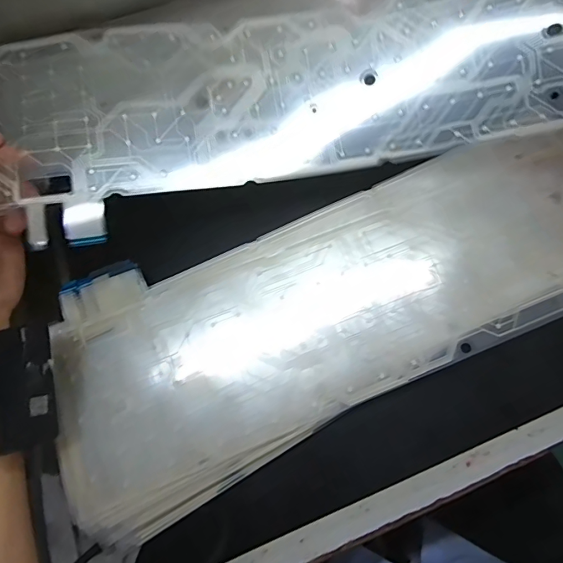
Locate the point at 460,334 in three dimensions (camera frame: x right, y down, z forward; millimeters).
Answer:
(127, 37, 300)

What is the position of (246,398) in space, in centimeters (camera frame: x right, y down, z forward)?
(-2.2, 7.8, 30.8)

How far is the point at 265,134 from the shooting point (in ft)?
1.01

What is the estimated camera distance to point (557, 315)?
29.7cm

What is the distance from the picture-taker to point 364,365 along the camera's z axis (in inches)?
11.85

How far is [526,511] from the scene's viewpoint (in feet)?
1.51

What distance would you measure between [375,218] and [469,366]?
0.425 feet

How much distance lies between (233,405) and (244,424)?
1.4 cm

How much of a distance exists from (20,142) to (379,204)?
0.822 ft

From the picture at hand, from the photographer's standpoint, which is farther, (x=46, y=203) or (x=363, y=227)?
(x=363, y=227)

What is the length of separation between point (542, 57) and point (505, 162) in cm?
8.2

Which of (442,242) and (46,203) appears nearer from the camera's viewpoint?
(46,203)

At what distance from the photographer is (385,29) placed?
0.30m

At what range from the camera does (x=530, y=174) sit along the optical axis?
323mm

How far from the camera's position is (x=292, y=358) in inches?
12.12

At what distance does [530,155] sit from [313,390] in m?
0.25

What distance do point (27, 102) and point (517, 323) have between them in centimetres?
36.7

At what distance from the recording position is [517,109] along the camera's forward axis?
282 millimetres

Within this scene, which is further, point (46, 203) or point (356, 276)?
point (356, 276)

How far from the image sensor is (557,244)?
0.31 m

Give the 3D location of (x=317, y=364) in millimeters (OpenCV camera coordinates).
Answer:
(26, 57, 305)
